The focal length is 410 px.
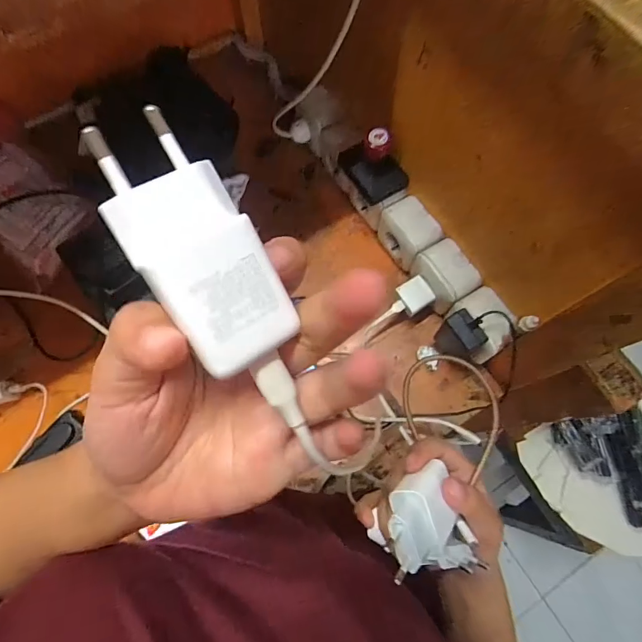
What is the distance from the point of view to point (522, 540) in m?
1.154

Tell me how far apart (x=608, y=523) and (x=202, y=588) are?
90.0cm

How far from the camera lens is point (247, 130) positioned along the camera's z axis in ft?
2.251

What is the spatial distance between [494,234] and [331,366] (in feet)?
1.351

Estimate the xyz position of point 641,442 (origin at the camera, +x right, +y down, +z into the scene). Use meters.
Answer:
(0.636, 0.240, 0.795)

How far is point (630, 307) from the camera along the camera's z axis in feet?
1.026

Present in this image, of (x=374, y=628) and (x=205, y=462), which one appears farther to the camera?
(x=374, y=628)

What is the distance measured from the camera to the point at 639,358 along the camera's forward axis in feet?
5.404

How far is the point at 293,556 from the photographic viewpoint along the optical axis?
0.843 ft

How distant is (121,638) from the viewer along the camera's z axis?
18.2cm

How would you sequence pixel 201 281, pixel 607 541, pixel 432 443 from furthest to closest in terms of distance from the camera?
1. pixel 607 541
2. pixel 432 443
3. pixel 201 281

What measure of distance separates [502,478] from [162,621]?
1.204 m

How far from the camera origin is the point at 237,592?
21.7cm

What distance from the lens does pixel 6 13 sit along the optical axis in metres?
0.260

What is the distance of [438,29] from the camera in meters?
0.443

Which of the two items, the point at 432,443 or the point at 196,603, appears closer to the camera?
the point at 196,603

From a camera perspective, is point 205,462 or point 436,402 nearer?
point 205,462

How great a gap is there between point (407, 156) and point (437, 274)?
0.174 m

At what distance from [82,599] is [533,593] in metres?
1.401

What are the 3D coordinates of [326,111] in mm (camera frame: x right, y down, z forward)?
(8, -322, 624)

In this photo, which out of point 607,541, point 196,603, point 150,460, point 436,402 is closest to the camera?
point 150,460

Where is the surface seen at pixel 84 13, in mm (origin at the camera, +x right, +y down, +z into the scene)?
(-163, -212, 284)

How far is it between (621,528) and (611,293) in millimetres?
730
